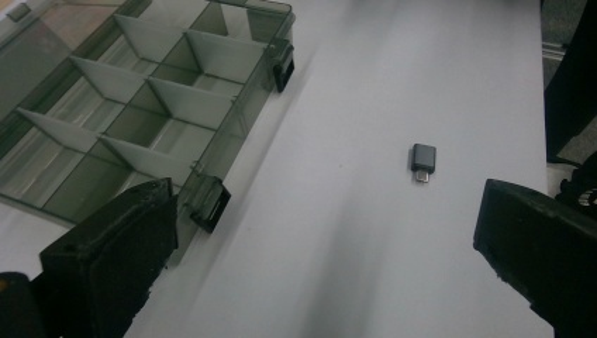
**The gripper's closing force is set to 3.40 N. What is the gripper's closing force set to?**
The gripper's closing force is set to 3.40 N.

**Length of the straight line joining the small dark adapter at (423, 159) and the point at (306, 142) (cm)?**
8.0 cm.

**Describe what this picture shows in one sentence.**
Two dark gripper fingers reach over a white table that holds a small dark adapter with a metal plug and an open, see-through box divided into compartments.

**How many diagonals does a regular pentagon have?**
A regular pentagon has five diagonals.

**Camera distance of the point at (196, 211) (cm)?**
16.3 cm.

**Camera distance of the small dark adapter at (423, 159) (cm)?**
20.0 cm.

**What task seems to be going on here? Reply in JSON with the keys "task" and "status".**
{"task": "probably picking up the small adapter and placing it in the divided box", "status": "adapter not yet grasped"}

